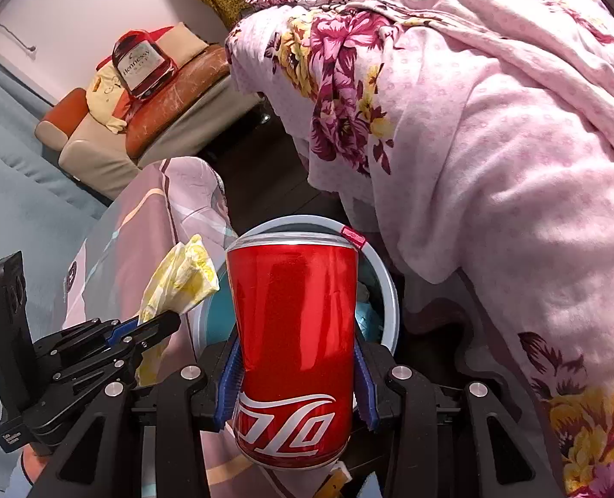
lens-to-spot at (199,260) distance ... 18.2 cm.
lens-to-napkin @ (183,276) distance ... 17.6 cm.
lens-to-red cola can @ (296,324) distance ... 8.4 cm.
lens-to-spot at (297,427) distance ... 7.8 cm.
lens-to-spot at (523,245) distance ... 11.4 cm.
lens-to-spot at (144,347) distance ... 14.8 cm.
